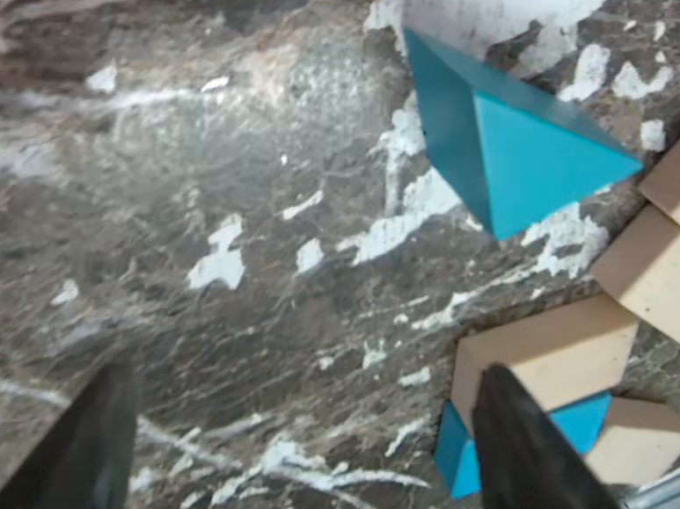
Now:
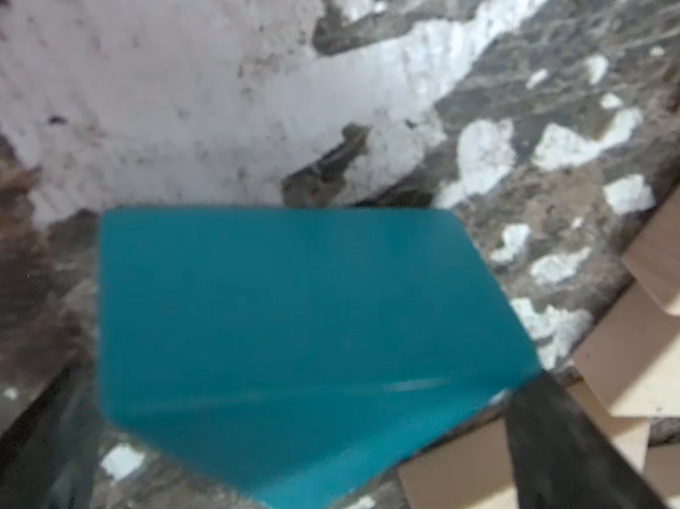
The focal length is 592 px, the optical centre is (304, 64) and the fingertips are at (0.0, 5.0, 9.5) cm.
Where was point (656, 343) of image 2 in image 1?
[657, 246]
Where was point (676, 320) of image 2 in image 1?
[672, 226]
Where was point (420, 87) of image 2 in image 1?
[575, 8]
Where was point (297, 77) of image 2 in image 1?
out of view
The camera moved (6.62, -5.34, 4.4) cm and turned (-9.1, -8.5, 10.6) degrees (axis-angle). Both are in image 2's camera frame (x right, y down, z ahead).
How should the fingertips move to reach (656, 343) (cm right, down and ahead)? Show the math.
Same point in image 1: (657, 246)
Lens distortion: small
Without the rotation = (657, 246) rotated by (9.1, 8.5, -10.6) degrees = (798, 81)
Shift in y = 81 - 343 = -262 px
Pixels from centre = 81 - 64 = 17 px
Depth = (focal length · move down - pixels from centre · move ahead) / shift = (592 · (-5.34) - 17 · 4.4) / (-262) = (-3161.28 - 74.8) / (-262) = -3236.08 / (-262) = 12.4 cm
Right of the camera ≈ 7.5 cm
Down from the camera ≈ 5.4 cm
Offset = (right, down, depth) - fingertips = (7.5, 5.4, 12.4) - (0.0, 5.0, 9.5) = (7.5, 0.4, 2.9) cm
Between the fingers? no
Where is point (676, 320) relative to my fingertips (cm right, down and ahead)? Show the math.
Same point in image 1: (672, 226)
Lens distortion: small
Without the rotation = (672, 226) rotated by (9.1, 8.5, -10.6) degrees = (814, 57)
Shift in y = 57 - 320 = -263 px
Pixels from centre = 57 - 64 = -7 px
Depth = (focal length · move down - pixels from centre · move ahead) / shift = (592 · (-5.34) - (-7) · 4.4) / (-263) = (-3161.28 - (-30.8)) / (-263) = -3130.48 / (-263) = 11.9 cm
Right of the camera ≈ 7.5 cm
Down from the camera ≈ 4.8 cm
Offset = (right, down, depth) - fingertips = (7.5, 4.8, 11.9) - (0.0, 5.0, 9.5) = (7.5, -0.2, 2.4) cm
Between the fingers? no
